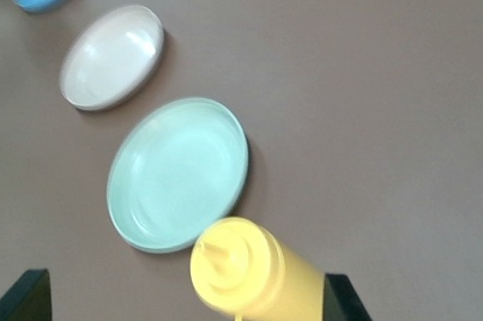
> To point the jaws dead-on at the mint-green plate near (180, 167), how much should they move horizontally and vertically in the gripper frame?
1.5 inches to the left and 2.1 inches down
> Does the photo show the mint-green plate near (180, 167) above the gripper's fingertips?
Yes
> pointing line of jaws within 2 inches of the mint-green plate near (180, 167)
No
